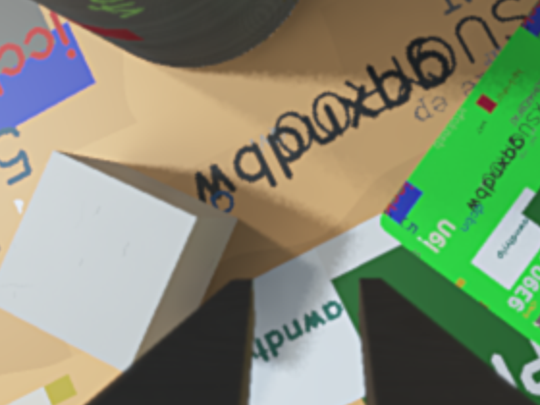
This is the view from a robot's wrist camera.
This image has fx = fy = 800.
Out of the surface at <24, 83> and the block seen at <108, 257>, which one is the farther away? the surface at <24, 83>
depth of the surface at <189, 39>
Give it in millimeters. 180 mm
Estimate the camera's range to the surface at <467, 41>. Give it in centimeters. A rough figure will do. 20 cm
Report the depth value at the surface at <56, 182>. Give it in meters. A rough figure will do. 0.18 m
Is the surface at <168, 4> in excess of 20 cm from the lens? no
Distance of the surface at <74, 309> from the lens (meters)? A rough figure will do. 0.18 m
